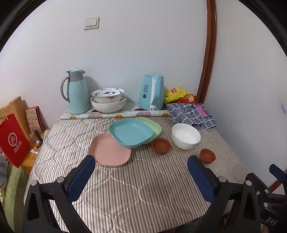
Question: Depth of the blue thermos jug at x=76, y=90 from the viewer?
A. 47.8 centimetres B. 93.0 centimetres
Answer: A

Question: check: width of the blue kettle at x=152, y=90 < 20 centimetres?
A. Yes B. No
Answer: A

